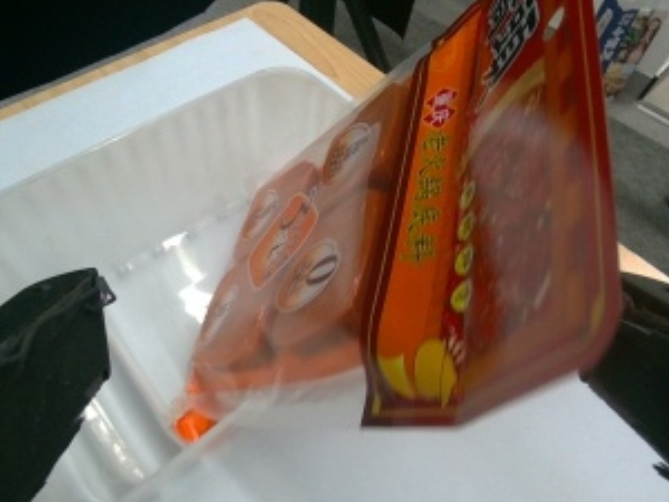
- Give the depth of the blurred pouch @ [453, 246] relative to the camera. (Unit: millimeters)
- 147 millimeters or so.
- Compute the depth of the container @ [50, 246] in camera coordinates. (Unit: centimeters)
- That's 25.3 centimeters.
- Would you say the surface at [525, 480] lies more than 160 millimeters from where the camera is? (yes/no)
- yes
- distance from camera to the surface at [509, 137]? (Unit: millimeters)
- The surface at [509, 137] sits about 140 millimeters away.
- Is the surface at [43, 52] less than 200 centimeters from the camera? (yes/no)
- yes
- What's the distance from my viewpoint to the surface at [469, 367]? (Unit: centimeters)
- It's roughly 11.6 centimeters from the lens.
